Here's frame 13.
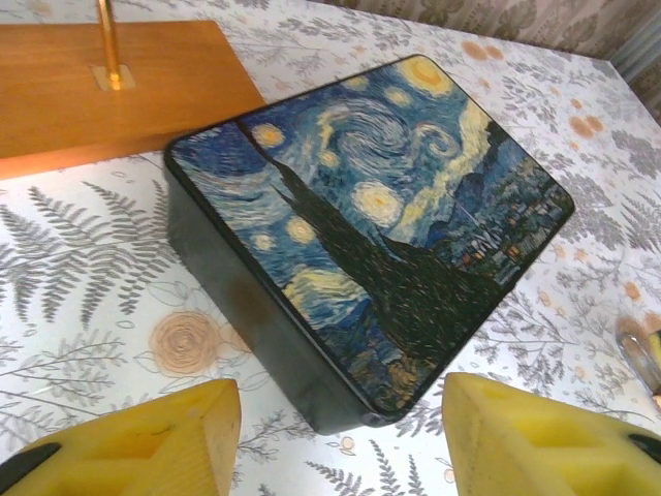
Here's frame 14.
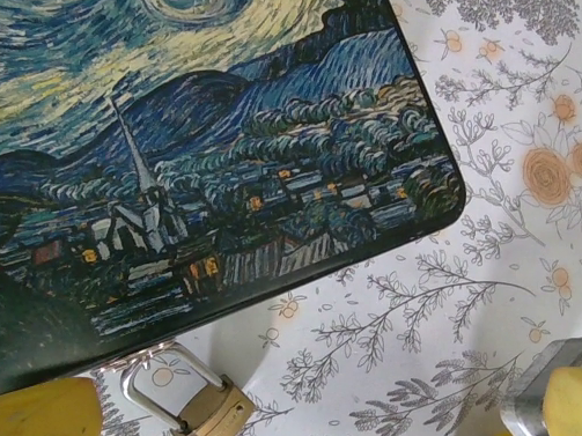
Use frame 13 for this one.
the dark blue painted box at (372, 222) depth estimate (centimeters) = 22.6
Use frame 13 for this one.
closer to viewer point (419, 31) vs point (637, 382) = point (637, 382)
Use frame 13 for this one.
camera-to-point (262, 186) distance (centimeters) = 21.1
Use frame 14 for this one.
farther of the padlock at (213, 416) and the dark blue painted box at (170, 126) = padlock
